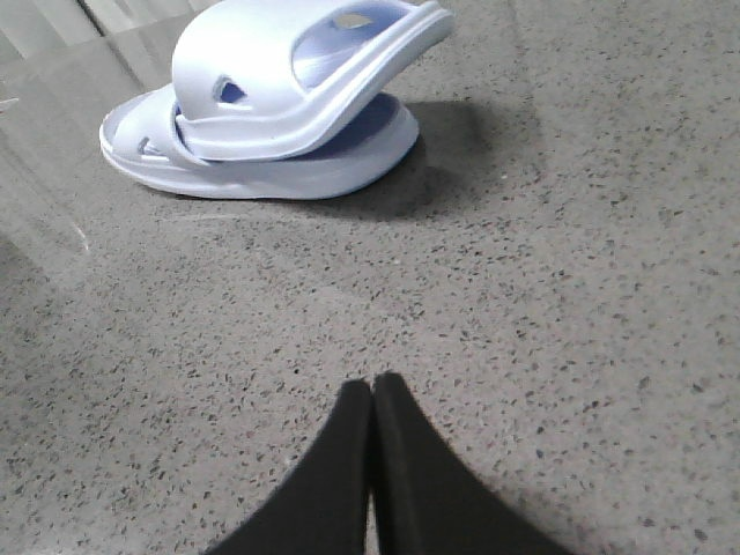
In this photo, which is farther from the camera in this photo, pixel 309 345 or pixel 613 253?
pixel 309 345

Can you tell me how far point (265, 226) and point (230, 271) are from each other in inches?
1.33

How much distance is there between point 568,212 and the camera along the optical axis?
22.6 cm

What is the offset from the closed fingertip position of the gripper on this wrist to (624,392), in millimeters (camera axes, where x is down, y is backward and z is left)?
(5, -47, -71)

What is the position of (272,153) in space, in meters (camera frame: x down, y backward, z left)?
(-0.051, -0.256, 0.046)

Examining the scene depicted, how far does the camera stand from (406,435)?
0.089 meters

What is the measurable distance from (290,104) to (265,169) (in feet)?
0.256

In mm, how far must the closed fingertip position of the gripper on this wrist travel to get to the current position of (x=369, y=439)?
28

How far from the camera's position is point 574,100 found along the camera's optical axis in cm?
28.2

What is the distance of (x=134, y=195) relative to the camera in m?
0.404

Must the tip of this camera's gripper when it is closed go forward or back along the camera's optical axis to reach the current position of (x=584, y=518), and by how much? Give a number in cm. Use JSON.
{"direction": "forward", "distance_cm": 2.8}

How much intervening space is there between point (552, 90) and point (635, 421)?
194 mm

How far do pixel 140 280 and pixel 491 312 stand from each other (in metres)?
0.204

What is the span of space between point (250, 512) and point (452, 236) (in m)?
0.132

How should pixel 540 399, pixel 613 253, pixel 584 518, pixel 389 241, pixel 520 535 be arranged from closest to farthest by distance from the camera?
pixel 520 535 → pixel 584 518 → pixel 540 399 → pixel 613 253 → pixel 389 241

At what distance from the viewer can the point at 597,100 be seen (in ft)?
0.903

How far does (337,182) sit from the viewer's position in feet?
0.930

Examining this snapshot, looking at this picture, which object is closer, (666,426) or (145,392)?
(666,426)

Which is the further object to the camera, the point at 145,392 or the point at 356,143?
the point at 356,143

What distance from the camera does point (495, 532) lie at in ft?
0.208

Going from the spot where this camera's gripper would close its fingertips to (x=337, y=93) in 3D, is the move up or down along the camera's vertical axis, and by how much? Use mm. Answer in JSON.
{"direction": "up", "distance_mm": 96}

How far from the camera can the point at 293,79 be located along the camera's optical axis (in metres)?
0.221

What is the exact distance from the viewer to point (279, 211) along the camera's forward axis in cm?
31.3

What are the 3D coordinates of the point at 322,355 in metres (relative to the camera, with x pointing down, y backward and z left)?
(0.035, -0.221, 0.021)

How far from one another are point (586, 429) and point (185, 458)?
0.140 meters

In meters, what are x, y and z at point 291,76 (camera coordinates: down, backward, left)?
(-0.073, -0.221, 0.032)

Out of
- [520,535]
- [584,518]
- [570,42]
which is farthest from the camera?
[570,42]
